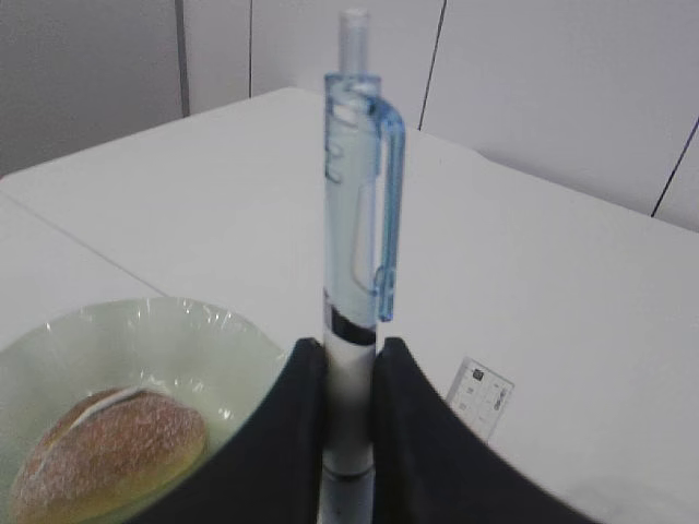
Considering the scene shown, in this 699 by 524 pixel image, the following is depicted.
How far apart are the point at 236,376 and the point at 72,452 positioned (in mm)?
131

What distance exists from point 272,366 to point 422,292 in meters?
0.22

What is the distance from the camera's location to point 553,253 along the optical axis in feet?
2.21

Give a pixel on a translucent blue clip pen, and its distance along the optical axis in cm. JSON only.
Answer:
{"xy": [352, 251], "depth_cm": 9.9}

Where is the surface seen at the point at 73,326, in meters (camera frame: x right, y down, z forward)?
(-0.210, 0.065, 0.409)

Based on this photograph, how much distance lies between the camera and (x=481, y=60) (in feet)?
2.81

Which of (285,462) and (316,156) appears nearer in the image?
(285,462)

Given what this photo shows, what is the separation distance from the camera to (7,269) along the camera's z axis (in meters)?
0.54

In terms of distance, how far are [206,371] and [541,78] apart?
65.7 cm

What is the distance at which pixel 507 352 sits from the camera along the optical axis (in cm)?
51.8

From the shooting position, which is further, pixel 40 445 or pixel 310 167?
pixel 310 167

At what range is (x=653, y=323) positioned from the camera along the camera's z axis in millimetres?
579

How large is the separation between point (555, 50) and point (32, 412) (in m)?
0.77

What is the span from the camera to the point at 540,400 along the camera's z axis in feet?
1.54

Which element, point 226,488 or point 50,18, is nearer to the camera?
point 226,488

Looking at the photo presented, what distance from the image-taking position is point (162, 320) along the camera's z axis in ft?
1.44

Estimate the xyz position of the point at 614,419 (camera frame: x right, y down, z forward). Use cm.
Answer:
(22.4, 15.3, 46.1)

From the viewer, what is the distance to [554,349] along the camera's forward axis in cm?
52.6
